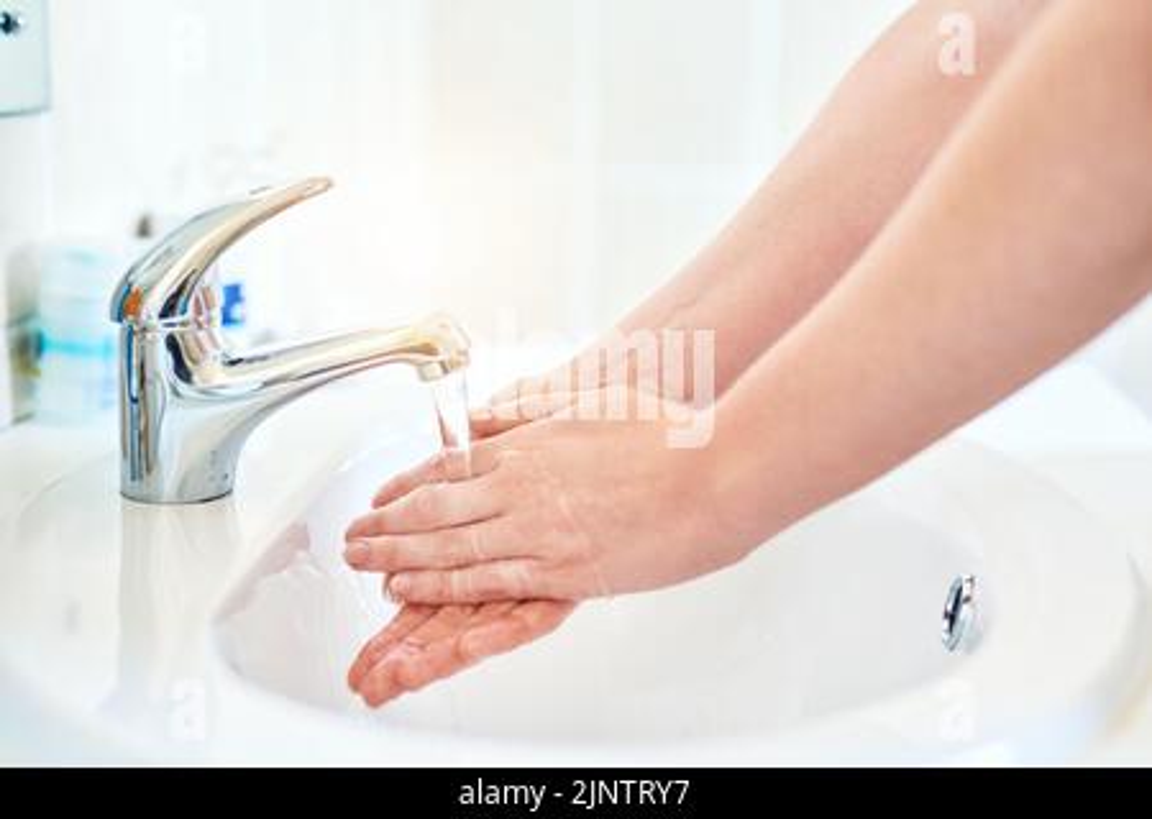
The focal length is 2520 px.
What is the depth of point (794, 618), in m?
1.194
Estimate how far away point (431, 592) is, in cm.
107.9
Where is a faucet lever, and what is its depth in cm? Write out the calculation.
Pixel: (198, 254)
Edge pixels: (113, 321), (321, 177)
Apparent span = √((321 - 113)² + (321 - 177)²) = 253 px
Real span ≈ 11.2 cm
Depth = focal length · real span / apparent span = 2520 · 11.2 / 253 = 111.6 cm
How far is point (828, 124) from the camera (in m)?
1.193
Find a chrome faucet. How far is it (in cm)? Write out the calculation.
Pixel: (218, 380)
Edge pixels: (121, 410), (446, 318)
Apparent span = √((446 - 121)² + (410 - 318)²) = 338 px
Real span ≈ 15.2 cm
Depth = focal length · real span / apparent span = 2520 · 15.2 / 338 = 113.3 cm
